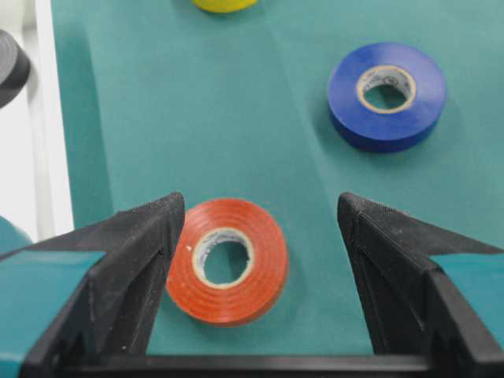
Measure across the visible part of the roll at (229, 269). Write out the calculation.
Actual size ≈ 7.5 cm
Edge pixels: (213, 323), (250, 201)
Size in the image = √((250 - 213)² + (323 - 201)²) = 127 px
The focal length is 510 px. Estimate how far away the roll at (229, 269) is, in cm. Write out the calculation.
Depth = focal length · actual size / size in the image = 510 · 7.5 / 127 = 30.1 cm
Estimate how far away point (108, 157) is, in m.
0.357
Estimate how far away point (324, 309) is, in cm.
29.5
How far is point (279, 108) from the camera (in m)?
0.357
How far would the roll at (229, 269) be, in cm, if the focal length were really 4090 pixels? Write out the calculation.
Depth = focal length · actual size / size in the image = 4090 · 7.5 / 127 = 241.5 cm
